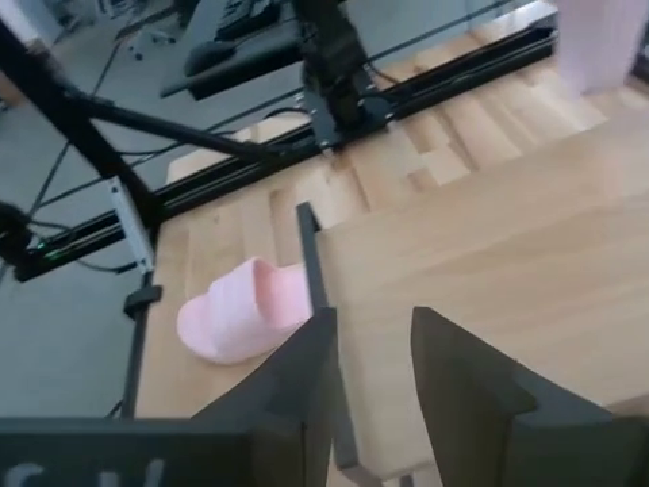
Input: In this wrist-cam shot, is the pale pink slide seen at (241, 318) right of the fingers?
1. Yes 2. No
Output: 2
Input: find the forward offset of the pale pink slide seen at (241, 318) from the fingertips along the approach axis
1. 167 mm 2. 317 mm 3. 88 mm 4. 601 mm
Output: 2
